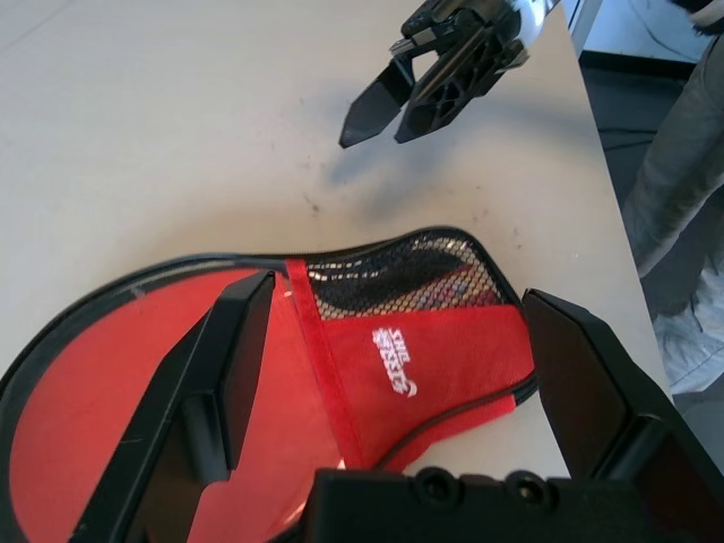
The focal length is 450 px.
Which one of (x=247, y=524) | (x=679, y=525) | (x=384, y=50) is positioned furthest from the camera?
(x=384, y=50)

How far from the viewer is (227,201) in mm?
333

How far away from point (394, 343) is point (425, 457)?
64mm

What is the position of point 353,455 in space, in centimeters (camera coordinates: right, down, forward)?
(-0.4, 9.0, 22.1)

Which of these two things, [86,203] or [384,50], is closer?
[86,203]

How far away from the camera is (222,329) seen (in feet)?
0.304

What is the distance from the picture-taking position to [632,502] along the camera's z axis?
59 millimetres

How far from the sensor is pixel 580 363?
95 mm

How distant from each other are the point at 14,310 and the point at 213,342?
260mm

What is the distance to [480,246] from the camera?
0.961 ft

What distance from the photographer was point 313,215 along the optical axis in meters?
0.328

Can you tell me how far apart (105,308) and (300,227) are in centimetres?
13.4

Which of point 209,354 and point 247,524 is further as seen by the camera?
point 247,524

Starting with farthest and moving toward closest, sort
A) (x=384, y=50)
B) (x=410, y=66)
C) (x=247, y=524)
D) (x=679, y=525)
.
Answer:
(x=384, y=50) > (x=410, y=66) > (x=247, y=524) > (x=679, y=525)

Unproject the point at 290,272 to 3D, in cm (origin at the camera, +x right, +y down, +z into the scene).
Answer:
(-4.5, -0.1, 28.3)

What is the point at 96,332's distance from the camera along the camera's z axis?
259mm

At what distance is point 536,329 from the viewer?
118mm

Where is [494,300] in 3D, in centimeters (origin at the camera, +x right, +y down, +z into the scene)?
(8.1, 1.6, 27.1)

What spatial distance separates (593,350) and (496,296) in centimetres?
18.4

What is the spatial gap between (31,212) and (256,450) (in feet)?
0.811

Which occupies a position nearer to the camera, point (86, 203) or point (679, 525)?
point (679, 525)

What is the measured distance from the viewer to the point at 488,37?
25.4 cm

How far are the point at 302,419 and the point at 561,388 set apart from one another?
0.156 meters
